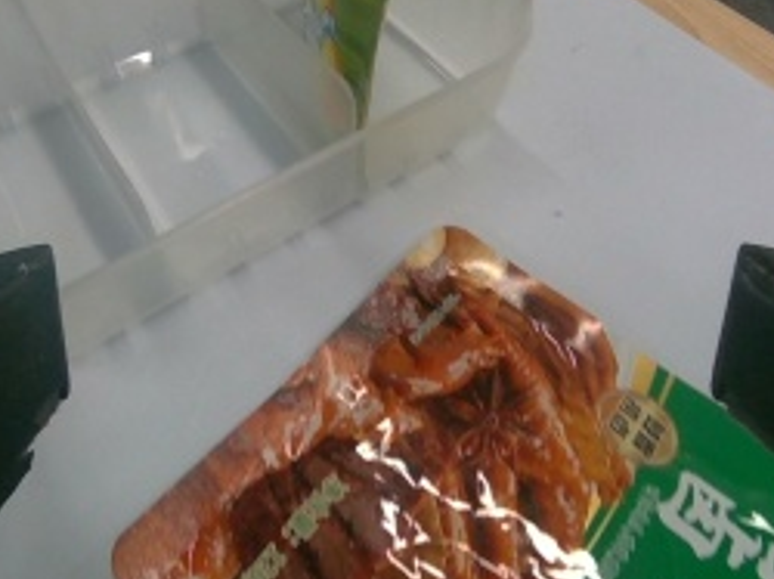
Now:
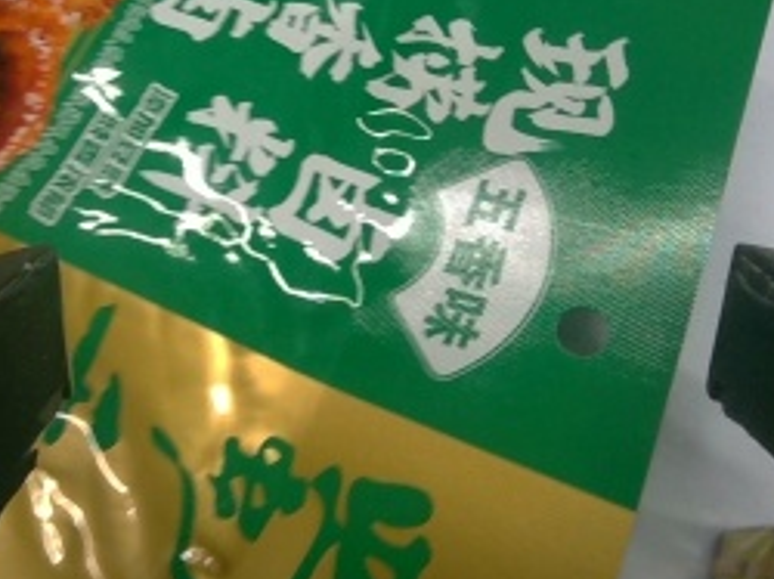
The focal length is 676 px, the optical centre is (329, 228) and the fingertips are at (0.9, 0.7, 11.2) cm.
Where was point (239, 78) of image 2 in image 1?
out of view
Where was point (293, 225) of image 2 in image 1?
out of view
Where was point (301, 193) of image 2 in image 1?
out of view
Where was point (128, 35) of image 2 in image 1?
[640, 527]
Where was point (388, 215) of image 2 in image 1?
out of view
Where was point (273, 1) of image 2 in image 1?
[759, 537]
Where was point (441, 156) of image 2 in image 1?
out of view
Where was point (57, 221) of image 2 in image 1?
out of view
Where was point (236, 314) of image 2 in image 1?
out of view
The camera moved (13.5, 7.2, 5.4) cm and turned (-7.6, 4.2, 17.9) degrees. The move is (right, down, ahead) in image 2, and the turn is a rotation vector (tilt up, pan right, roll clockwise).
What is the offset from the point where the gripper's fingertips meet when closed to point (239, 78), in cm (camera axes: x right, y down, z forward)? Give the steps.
Match in image 1: out of view, so can't triangulate
Depth ≈ 14.0 cm
Right of the camera = (x − centre x) × depth / focal length = (239 − 329) × 14.0 / 676 = -1.9 cm
Down from the camera = (y − centre y) × depth / focal length = (78 − 228) × 14.0 / 676 = -3.1 cm
From the fingertips = (right, down, depth) − fingertips = (-1.9, -3.1, 14.0) − (0.9, 0.7, 11.2) = (-2.8, -3.8, 2.8) cm
Between the fingers? no
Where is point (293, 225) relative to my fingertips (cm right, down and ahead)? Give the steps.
Match in image 1: out of view, so can't triangulate
Depth ≈ 12.5 cm
Right of the camera = (x − centre x) × depth / focal length = (293 − 329) × 12.5 / 676 = -0.7 cm
Down from the camera = (y − centre y) × depth / focal length = (225 − 228) × 12.5 / 676 = -0.1 cm
From the fingertips = (right, down, depth) − fingertips = (-0.7, -0.1, 12.5) − (0.9, 0.7, 11.2) = (-1.6, -0.8, 1.3) cm
Between the fingers? maybe
